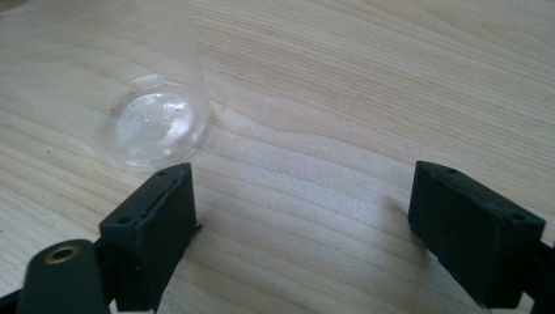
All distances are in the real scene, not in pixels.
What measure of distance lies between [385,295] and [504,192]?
0.207ft

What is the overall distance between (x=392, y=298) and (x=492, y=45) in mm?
142

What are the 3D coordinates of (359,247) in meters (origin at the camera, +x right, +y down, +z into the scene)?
(0.028, 0.032, 0.098)

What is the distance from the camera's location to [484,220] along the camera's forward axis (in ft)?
0.202

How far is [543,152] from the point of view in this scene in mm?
117

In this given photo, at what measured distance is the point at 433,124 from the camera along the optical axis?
0.124 m

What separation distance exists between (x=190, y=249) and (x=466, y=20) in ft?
0.605

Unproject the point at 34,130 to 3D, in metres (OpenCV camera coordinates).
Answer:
(-0.105, -0.012, 0.123)

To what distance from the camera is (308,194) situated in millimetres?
108

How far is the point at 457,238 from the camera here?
0.070 m

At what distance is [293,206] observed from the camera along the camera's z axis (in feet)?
0.347

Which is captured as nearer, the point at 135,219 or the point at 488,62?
the point at 135,219

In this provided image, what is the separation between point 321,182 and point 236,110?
5.0 centimetres

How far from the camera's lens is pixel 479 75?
0.452 feet

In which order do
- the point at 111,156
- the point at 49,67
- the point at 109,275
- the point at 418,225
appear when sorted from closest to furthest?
the point at 109,275 → the point at 418,225 → the point at 111,156 → the point at 49,67

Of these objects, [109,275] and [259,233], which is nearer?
[109,275]

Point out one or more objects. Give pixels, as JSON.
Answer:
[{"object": "clear plastic cup", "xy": [153, 98]}]

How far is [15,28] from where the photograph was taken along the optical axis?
15.6cm
